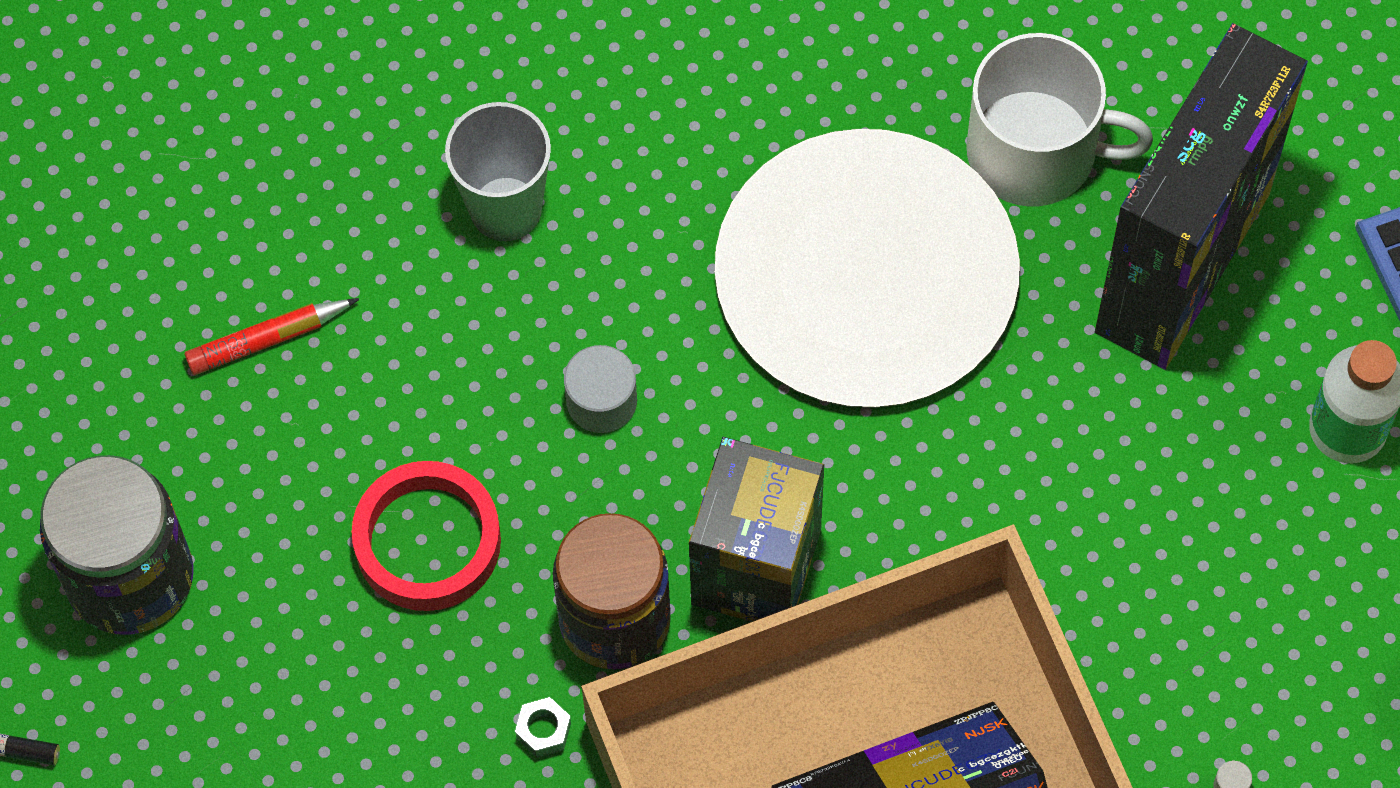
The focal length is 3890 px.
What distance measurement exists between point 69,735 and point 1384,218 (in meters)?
0.96

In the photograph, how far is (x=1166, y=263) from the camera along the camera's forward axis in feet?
8.22

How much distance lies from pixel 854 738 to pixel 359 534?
355 mm

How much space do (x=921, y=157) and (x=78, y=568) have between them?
2.138ft

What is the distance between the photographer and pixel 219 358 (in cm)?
264.3

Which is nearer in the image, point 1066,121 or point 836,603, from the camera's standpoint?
point 836,603

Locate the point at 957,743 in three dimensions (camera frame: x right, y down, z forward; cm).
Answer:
(16.4, 22.2, 247.4)

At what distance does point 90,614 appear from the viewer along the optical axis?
8.375ft

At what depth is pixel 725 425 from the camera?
263.6cm

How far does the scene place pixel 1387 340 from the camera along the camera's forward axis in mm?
2654

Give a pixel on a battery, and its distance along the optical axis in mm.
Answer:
(29, 749), 2539 mm

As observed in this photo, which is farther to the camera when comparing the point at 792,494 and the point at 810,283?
the point at 810,283

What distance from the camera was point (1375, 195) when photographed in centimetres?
269.6

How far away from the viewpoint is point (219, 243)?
2.69 m

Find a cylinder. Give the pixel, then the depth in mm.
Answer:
(600, 388), 2603 mm

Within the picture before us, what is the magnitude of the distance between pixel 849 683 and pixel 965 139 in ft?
1.34

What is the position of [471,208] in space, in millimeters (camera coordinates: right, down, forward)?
(-155, -126, 2646)

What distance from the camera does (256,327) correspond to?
2.65 metres
